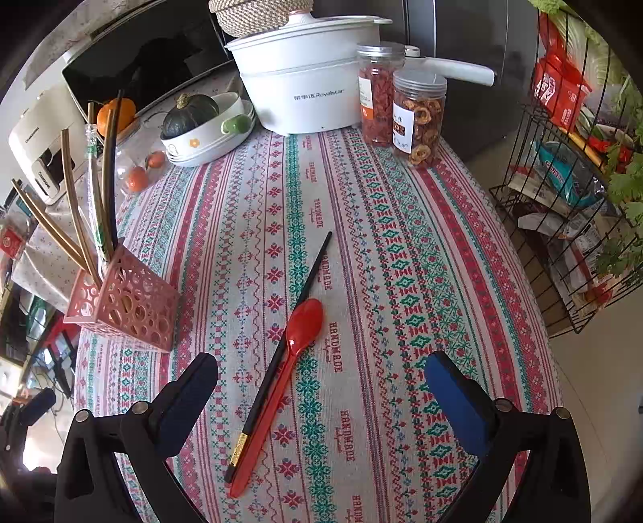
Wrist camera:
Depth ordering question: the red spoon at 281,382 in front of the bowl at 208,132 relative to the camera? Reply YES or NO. YES.
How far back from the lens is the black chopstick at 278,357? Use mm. 189
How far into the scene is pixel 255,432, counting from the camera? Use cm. 16.4
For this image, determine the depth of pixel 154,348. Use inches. 7.5
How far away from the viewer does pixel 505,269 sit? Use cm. 18.7
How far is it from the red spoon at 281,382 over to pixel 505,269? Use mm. 224
